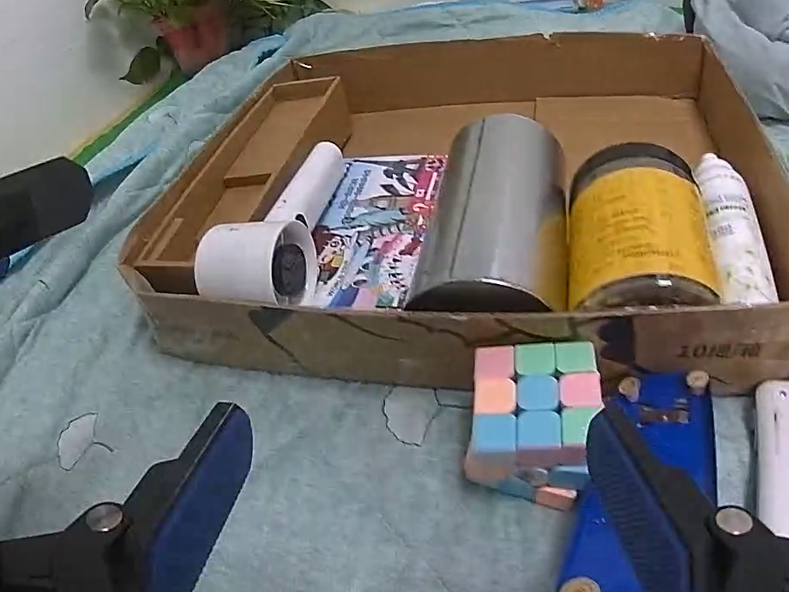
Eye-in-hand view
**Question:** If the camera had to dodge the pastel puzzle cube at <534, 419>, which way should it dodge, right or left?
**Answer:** left

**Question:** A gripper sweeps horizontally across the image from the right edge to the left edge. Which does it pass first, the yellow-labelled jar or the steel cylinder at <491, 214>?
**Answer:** the yellow-labelled jar

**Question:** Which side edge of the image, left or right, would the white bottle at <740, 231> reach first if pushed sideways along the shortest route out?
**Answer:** right

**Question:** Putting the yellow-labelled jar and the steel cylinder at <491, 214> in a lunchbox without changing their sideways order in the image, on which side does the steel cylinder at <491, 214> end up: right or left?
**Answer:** left

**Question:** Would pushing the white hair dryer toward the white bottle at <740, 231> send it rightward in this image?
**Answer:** yes

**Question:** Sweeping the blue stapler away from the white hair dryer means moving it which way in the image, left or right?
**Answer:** right

